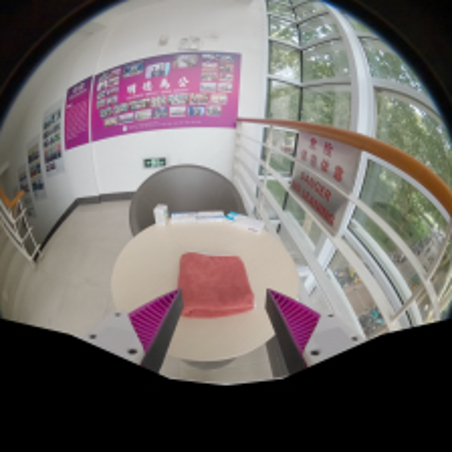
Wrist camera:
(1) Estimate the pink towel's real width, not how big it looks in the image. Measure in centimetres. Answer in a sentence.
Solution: In reality, the pink towel is 18.0 cm wide.
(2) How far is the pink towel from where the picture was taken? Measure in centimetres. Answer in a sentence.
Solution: Along the camera's viewing axis, the pink towel is 43.1 cm out.
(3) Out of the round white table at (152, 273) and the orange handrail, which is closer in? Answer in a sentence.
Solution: In the depth comparison of the round white table and the orange handrail, the closer one is the orange handrail.
